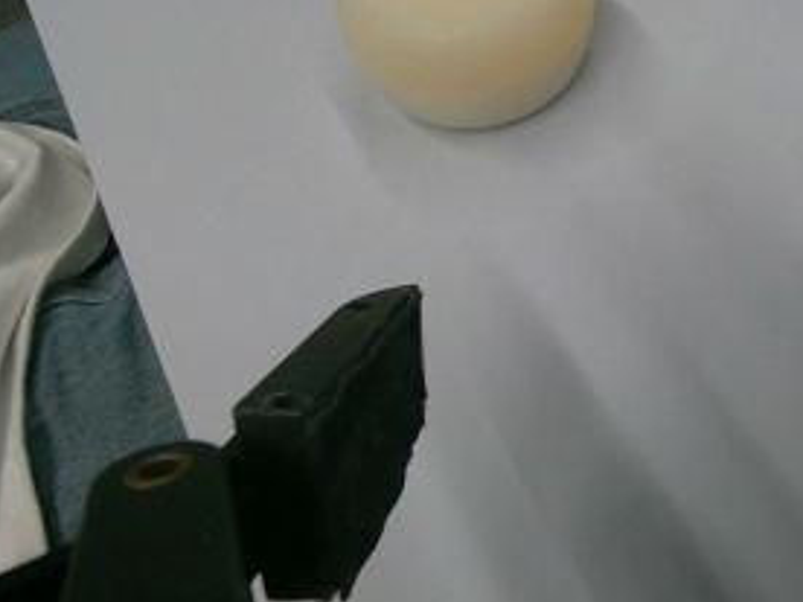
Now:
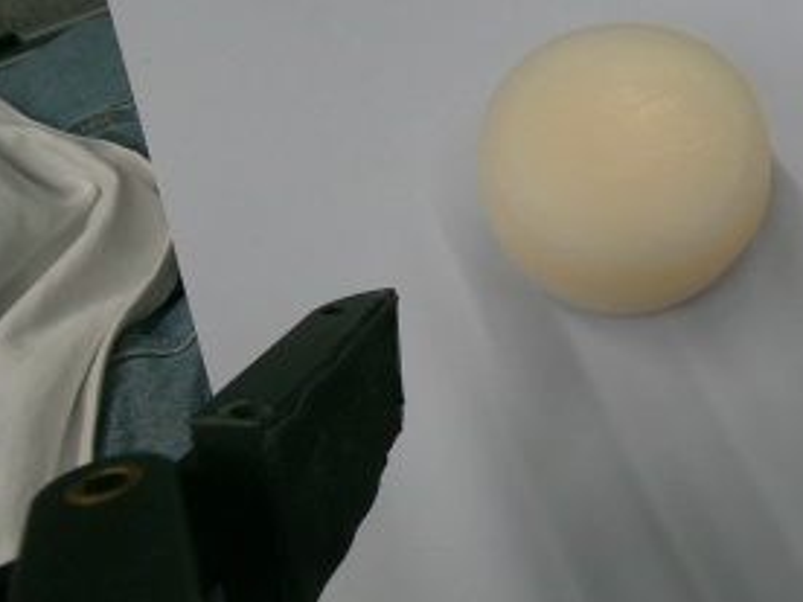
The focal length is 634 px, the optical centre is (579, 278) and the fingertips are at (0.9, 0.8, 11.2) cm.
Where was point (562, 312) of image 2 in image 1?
[430, 135]
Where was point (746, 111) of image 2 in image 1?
out of view
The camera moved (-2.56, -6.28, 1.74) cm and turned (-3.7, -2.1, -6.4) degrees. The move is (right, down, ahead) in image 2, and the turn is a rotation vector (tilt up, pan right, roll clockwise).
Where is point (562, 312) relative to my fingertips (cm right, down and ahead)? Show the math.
In image 1: (430, 135)
Lens distortion: small
With the camera's turn undone = (430, 135) rotated by (3.7, 2.1, 6.4) degrees = (471, 78)
Shift in y = 78 − 312 = -234 px
Pixels from centre = 78 − 278 = -200 px
Depth = (focal length × move down − pixels from centre × move ahead) / shift = (634 × (-6.28) − (-200) × 1.74) / (-234) = (-3981.52 − (-348)) / (-234) = -3633.52 / (-234) = 15.5 cm
Right of the camera = (x − centre x) × depth / focal length = (562 − 579) × 15.5 / 634 = -0.4 cm
Down from the camera = (y − centre y) × depth / focal length = (312 − 278) × 15.5 / 634 = 0.8 cm
Offset = (right, down, depth) − fingertips = (-0.4, 0.8, 15.5) − (0.9, 0.8, 11.2) = (-1.3, 0.0, 4.3) cm
Would the fingertips close on that exact spot? no
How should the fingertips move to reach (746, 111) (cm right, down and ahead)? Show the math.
In image 1: out of view, so can't triangulate
Depth ≈ 13.3 cm
Right of the camera = (x − centre x) × depth / focal length = (746 − 579) × 13.3 / 634 = 3.5 cm
Down from the camera = (y − centre y) × depth / focal length = (111 − 278) × 13.3 / 634 = -3.5 cm
Offset = (right, down, depth) − fingertips = (3.5, -3.5, 13.3) − (0.9, 0.8, 11.2) = (2.6, -4.3, 2.1) cm
Would the fingertips close on that exact spot? no
